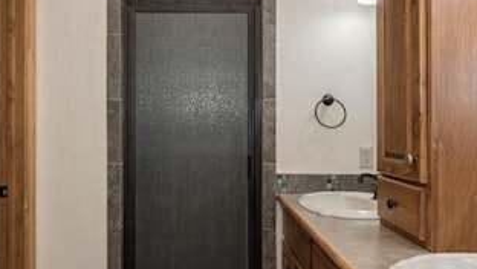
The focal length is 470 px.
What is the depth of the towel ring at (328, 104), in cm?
257.0
